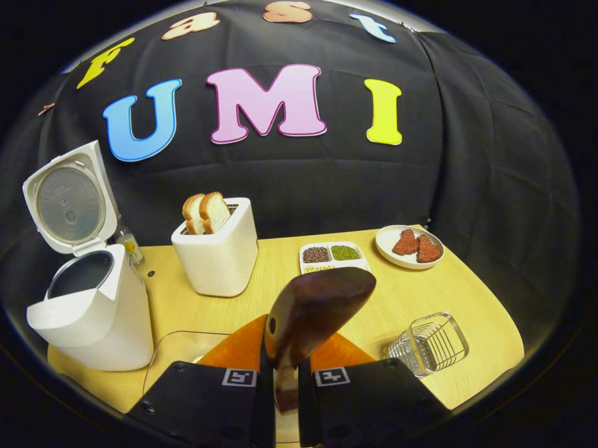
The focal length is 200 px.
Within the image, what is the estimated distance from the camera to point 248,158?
1.833ft

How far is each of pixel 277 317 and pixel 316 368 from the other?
3.6cm

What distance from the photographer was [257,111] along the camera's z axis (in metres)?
0.491

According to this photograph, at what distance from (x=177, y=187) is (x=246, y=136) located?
0.920 ft

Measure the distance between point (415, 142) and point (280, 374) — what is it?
889mm

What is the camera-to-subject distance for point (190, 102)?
1.369 ft

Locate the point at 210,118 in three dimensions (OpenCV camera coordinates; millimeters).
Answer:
(-253, -357, 465)

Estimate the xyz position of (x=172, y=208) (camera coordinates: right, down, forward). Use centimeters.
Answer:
(-41.5, -6.0, 55.8)

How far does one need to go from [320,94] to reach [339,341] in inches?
27.09

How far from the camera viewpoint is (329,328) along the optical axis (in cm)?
6.0

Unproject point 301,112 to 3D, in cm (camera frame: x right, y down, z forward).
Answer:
(1.4, -38.9, 52.5)

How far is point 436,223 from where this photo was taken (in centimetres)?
80.1

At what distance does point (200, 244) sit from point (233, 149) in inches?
14.80

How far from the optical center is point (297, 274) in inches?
17.21

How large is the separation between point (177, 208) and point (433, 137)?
1.069 metres

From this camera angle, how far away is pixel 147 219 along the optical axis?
1.780 feet

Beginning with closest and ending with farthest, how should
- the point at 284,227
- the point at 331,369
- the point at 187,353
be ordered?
the point at 331,369 → the point at 187,353 → the point at 284,227

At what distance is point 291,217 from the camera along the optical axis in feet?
2.232

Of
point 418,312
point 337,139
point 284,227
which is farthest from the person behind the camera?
point 284,227

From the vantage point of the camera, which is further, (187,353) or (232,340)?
(187,353)

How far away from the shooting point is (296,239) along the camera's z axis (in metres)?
0.580

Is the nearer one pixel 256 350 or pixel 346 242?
pixel 256 350

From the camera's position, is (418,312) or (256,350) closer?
(256,350)
